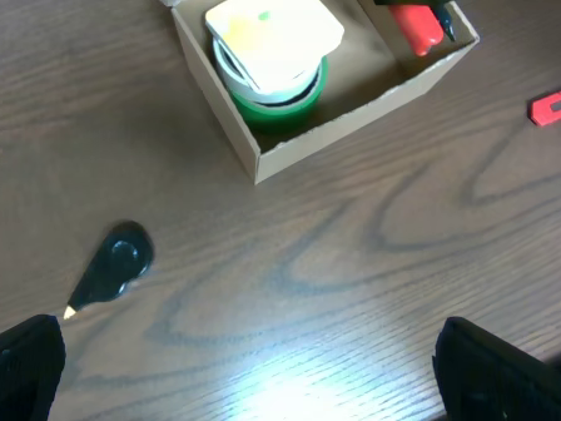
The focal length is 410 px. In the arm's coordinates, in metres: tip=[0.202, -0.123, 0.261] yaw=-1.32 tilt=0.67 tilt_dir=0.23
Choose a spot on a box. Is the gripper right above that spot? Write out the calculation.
Box: pixel (381, 77)
Going straight down, the gripper lands at: (239, 298)
Gap right in the picture ≈ 0.137 m
Gap up in the picture ≈ 0.212 m
Picture right, in the arm's axes = (cos(yaw), sin(yaw)) = (cos(-1.32), sin(-1.32)) = (0.248, -0.969)
Picture up, in the arm's axes = (-sin(yaw), cos(yaw)) = (0.969, 0.248)
Move = gap right × picture right + gap up × picture up = 0.137 × (0.248, -0.969) + 0.212 × (0.969, 0.248) = (0.239, -0.080) m
New position = tip + move = (0.202, -0.123) + (0.239, -0.080) = (0.441, -0.203) m
Length of the move = √(0.239² + (-0.080)²) = 0.252 m
Lined up (within 0.02 m)? 0.252 ≥ 0.02, so no
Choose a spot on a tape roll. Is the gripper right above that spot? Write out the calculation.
Tape roll: pixel (236, 83)
Going straight down, the gripper lands at: (239, 298)
Gap right in the picture ≈ -0.005 m
Gap up in the picture ≈ 0.163 m
Picture right, in the arm's axes = (cos(yaw), sin(yaw)) = (cos(-1.32), sin(-1.32)) = (0.248, -0.969)
Picture up, in the arm's axes = (-sin(yaw), cos(yaw)) = (0.969, 0.248)
Move = gap right × picture right + gap up × picture up = -0.005 × (0.248, -0.969) + 0.163 × (0.969, 0.248) = (0.157, 0.045) m
New position = tip + move = (0.202, -0.123) + (0.157, 0.045) = (0.359, -0.078) m
Length of the move = √(0.157² + 0.045²) = 0.163 m
Lined up (within 0.02 m)? 0.163 ≥ 0.02, so no
